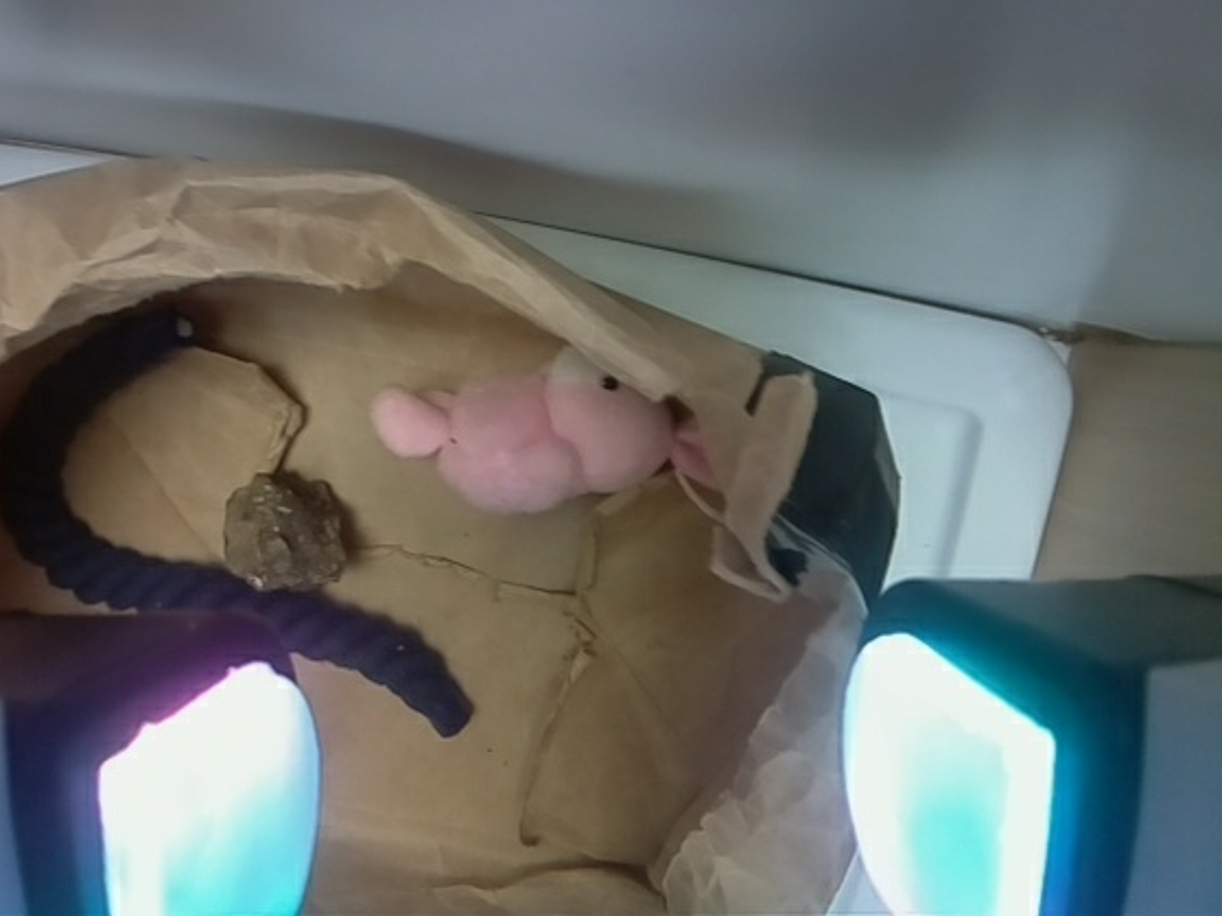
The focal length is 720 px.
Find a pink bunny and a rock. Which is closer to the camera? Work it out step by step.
Pink bunny: at (523, 444), depth ≈ 17.9 cm
Rock: at (280, 517), depth ≈ 20.5 cm
Depths: 17.9 < 20.5
Closer: pink bunny
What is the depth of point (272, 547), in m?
0.204
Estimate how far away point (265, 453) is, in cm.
21.5
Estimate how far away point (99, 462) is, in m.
0.221
